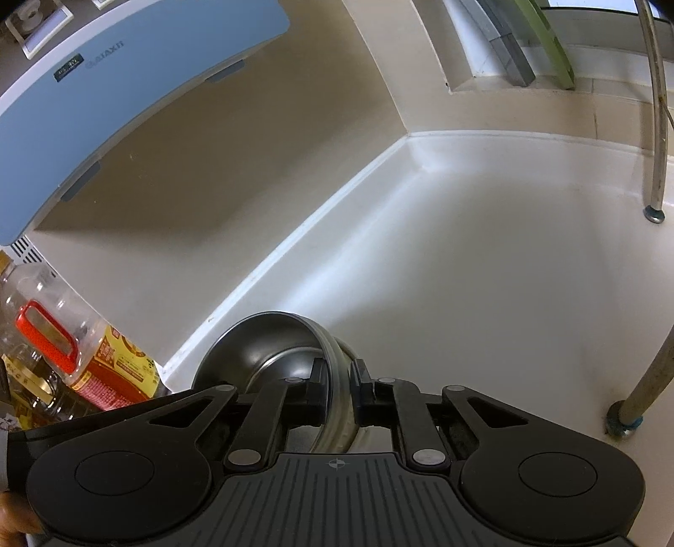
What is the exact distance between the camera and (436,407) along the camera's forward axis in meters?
0.084

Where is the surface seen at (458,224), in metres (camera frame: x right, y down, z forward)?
(0.143, -0.079, 0.341)

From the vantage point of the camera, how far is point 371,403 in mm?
96

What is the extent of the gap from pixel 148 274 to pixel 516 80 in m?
0.466

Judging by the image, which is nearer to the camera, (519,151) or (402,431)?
(402,431)

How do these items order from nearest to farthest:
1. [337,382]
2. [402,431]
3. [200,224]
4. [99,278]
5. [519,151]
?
[402,431]
[337,382]
[99,278]
[200,224]
[519,151]

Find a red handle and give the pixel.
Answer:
(55, 336)

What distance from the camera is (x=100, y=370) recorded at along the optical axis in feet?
0.943

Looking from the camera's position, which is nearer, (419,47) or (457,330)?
(457,330)

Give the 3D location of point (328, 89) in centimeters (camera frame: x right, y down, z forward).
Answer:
(-0.9, -25.7, 34.2)

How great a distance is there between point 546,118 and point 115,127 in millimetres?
431

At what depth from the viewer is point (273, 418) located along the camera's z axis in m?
0.074

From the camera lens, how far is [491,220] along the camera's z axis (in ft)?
1.050

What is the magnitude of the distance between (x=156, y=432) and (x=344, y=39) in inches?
18.33

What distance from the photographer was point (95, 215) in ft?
0.733

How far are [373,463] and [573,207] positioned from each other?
0.362 m

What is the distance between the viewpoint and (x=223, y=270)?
0.328 meters

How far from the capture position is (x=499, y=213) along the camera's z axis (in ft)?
1.054
